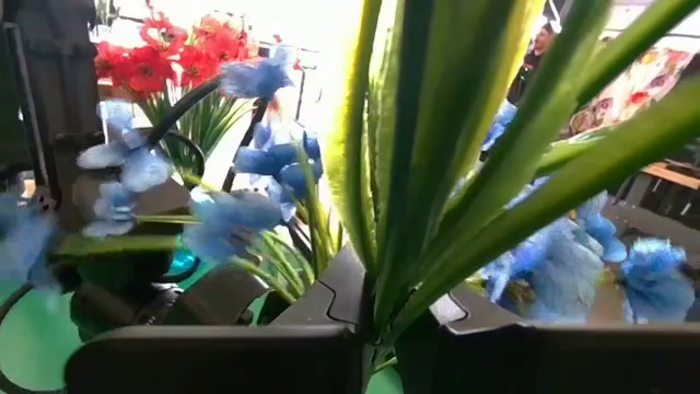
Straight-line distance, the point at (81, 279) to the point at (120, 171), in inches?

3.3 inches

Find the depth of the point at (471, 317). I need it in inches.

2.4 inches

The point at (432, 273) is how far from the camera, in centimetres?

7.0 centimetres

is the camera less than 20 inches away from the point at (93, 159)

yes

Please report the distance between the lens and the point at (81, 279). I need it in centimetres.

24.1 centimetres

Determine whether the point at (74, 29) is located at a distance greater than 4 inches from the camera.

yes

